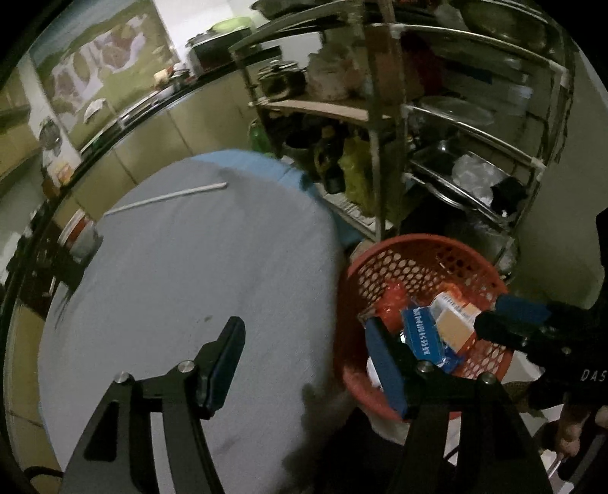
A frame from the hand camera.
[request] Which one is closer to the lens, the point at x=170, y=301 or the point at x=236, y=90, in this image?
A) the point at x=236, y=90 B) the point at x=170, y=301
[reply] B
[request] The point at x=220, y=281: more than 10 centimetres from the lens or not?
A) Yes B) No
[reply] A
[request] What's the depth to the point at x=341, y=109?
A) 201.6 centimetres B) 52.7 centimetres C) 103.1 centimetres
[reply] B
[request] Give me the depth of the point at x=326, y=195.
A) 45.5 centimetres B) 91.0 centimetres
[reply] B
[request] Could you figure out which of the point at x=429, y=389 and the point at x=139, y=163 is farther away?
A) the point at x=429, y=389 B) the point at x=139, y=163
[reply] B
